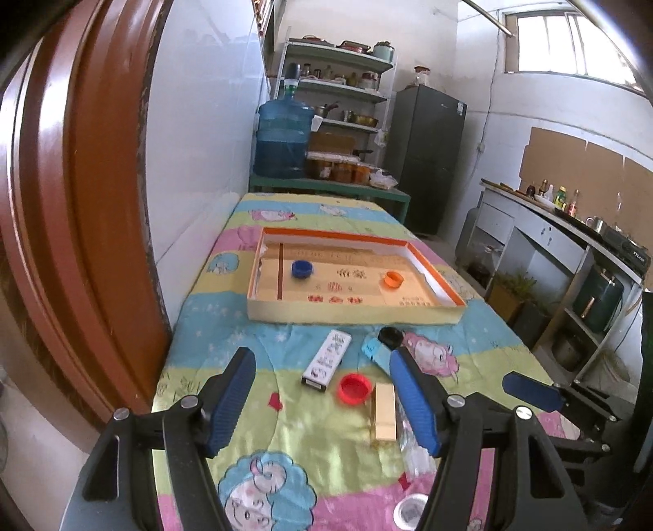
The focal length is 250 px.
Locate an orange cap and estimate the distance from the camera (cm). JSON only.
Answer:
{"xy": [394, 280], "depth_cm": 38.3}

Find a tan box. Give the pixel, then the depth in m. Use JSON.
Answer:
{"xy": [385, 411], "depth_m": 0.190}

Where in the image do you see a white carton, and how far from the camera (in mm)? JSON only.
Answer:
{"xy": [327, 362], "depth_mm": 238}

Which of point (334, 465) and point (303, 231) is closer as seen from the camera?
point (334, 465)

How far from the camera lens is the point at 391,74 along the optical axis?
1.738m

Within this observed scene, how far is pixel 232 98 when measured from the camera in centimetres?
41.9

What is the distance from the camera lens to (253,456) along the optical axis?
0.501 ft

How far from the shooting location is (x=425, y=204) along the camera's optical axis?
7.176 ft

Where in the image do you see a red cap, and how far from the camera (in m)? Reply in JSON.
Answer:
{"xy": [354, 388], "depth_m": 0.223}

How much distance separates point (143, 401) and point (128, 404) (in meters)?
0.030

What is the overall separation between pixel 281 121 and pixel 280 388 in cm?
111.5

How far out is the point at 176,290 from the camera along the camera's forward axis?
27.0cm

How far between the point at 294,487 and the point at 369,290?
0.287 metres

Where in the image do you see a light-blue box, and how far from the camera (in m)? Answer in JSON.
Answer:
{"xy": [374, 350], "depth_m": 0.261}

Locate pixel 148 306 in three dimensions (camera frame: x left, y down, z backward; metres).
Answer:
(0.170, 0.021, -0.201)

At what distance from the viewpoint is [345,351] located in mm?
265

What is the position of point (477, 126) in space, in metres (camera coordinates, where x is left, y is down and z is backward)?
(-1.496, -1.532, -1.721)

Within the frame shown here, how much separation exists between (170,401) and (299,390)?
0.393ft

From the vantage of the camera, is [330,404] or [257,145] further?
[257,145]

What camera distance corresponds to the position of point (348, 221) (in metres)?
0.667

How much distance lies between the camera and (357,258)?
0.456 metres

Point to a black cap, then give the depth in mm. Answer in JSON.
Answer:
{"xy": [390, 337], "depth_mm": 280}

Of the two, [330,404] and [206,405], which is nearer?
[206,405]
